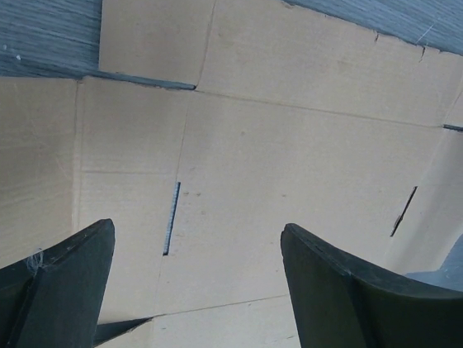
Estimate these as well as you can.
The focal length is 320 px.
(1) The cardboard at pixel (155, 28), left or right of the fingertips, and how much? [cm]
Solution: Left by 2.2cm
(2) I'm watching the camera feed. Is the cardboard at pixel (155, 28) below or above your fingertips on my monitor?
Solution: Above
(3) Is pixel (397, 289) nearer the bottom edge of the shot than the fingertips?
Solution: Yes
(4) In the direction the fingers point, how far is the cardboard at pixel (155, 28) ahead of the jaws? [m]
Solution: 0.093m
